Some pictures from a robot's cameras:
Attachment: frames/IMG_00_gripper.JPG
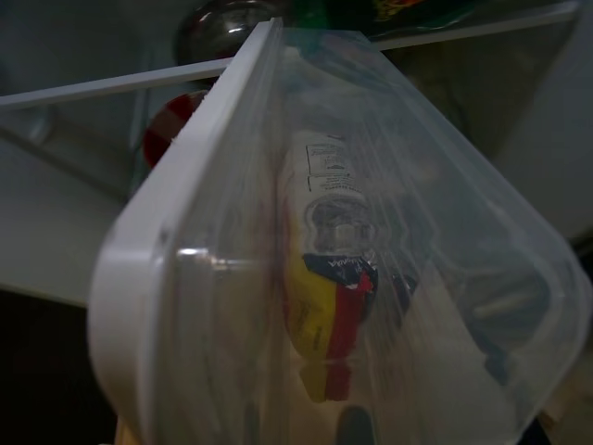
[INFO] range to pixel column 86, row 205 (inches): 16.9
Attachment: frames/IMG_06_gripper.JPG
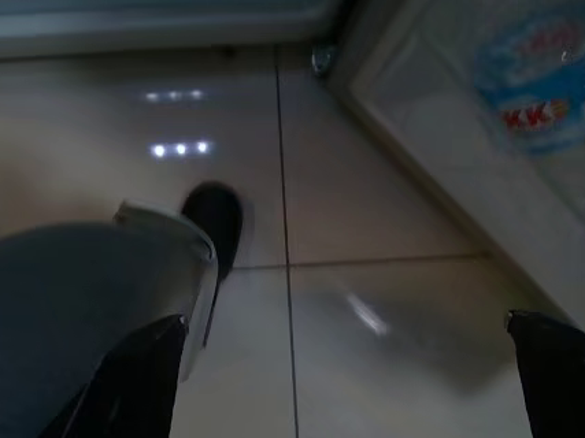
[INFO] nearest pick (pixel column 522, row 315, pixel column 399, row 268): pixel column 522, row 315
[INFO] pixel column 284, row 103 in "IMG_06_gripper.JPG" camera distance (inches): 24.9
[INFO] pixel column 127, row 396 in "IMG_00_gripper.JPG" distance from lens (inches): 1.6
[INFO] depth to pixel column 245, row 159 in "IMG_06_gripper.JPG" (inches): 24.8
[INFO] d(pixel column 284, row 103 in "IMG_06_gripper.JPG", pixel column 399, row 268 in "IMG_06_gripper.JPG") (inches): 9.1
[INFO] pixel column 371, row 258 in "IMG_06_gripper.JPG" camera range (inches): 24.9
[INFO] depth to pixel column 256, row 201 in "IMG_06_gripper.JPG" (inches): 24.7
